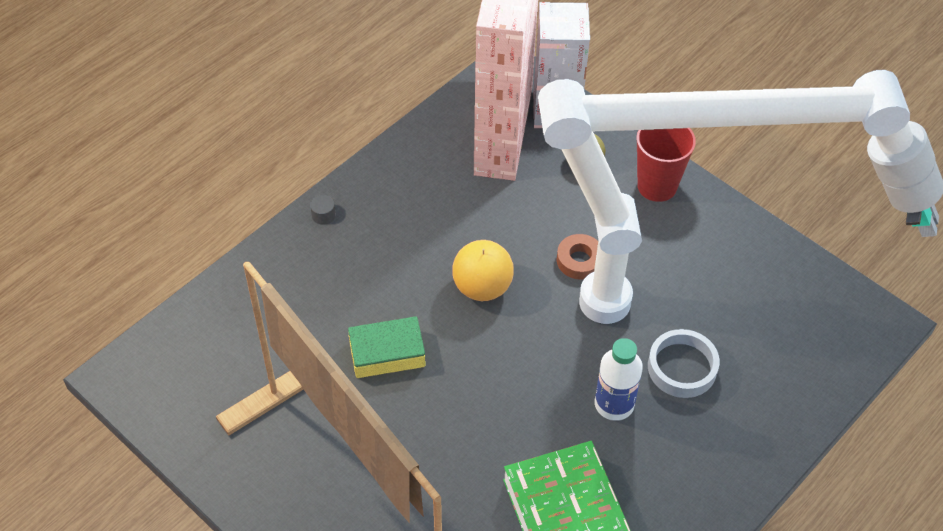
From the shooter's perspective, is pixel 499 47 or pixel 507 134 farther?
pixel 507 134

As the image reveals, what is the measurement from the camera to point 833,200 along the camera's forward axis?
2.817 metres

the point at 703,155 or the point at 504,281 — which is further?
the point at 703,155

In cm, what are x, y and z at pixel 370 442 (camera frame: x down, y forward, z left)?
(18.9, 145.3, 10.9)

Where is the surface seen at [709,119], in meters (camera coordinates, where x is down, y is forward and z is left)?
(-0.168, 1.566, -0.275)

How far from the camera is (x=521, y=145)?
203.6cm

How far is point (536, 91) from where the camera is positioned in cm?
199.0

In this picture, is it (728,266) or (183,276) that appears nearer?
(728,266)

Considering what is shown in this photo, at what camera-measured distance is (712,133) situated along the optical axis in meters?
2.923

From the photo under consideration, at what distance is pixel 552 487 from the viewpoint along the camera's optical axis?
1668 millimetres

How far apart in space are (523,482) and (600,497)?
9.5 centimetres

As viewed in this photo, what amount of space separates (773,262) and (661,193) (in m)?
0.187

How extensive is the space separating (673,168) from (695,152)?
1.016 m

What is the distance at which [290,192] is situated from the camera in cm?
281.8

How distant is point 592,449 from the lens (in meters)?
1.699

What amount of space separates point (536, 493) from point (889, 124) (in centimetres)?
61.5

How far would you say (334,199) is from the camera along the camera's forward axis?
6.472ft
